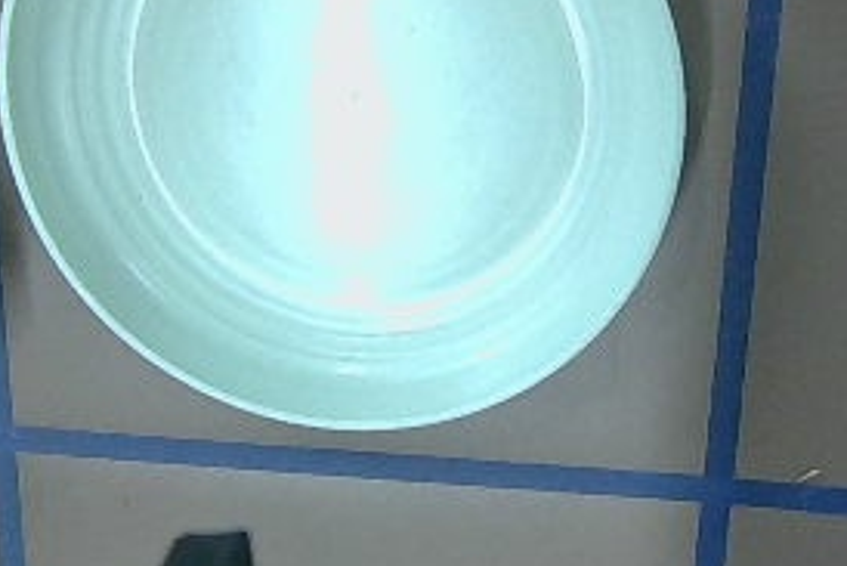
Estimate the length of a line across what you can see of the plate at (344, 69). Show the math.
True size ≈ 19.4 cm
Edge pixels: (1, 91), (681, 91)
Size in pixels = 681 - 1 = 680 px
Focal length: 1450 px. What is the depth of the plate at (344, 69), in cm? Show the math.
Depth = focal length · true size / size in pixels = 1450 · 19.4 / 680 = 41.4 cm
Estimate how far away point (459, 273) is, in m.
0.44
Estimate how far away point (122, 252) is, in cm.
43.4
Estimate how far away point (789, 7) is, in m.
0.42
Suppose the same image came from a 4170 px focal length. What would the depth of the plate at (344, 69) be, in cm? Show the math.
Depth = focal length · true size / size in pixels = 4170 · 19.4 / 680 = 119.0 cm
